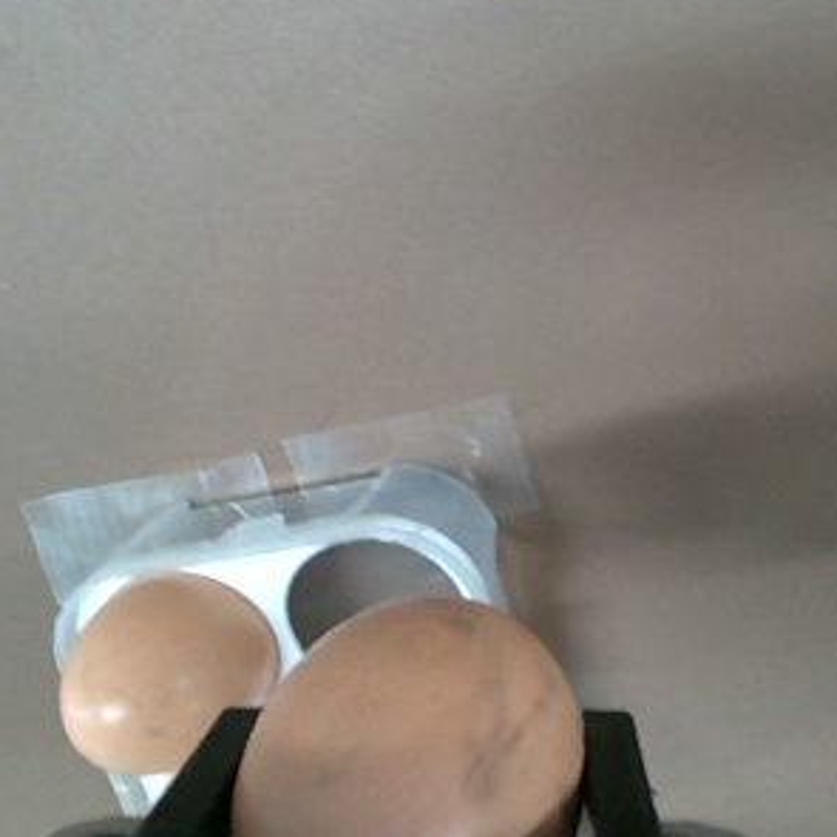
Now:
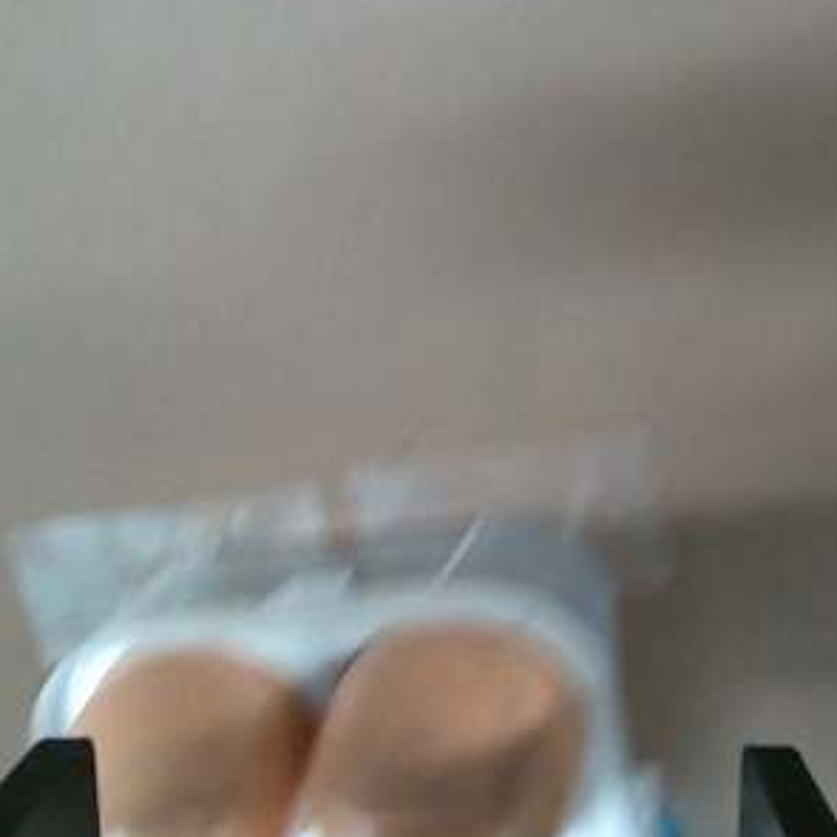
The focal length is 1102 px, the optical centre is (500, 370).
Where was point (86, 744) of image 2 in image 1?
on the gripper
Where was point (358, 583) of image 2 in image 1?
[289, 524]
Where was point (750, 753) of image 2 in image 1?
on the gripper
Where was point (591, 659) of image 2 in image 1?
[465, 568]
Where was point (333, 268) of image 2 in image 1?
[259, 285]
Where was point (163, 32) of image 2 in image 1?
[116, 114]
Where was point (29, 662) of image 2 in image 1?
[44, 606]
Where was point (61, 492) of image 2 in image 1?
[61, 470]
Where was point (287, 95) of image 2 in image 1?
[215, 157]
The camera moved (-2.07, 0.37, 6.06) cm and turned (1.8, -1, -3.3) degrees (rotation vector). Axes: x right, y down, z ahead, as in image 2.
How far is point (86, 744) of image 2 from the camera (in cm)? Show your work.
Same point in image 1: it moves with the camera, so can't triangulate
Estimated depth: about 14.6 cm
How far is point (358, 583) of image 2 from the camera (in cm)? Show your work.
Same point in image 1: (289, 524)
Lens distortion: small
Corrected for the turn = (289, 524) rotated by (-1.8, 1, 3.3) degrees = (298, 547)
Disparity in x = 298 - 358 = -60 px
Pixels from centre = 298 - 500 = -202 px
Depth = (focal length * move right - pixels from centre * move ahead) / disparity = (1102 * (-2.07) - (-202) * 6.06) / (-60) = (-2281.14 - (-1224.12)) / (-60) = -1057.02 / (-60) = 17.6 cm
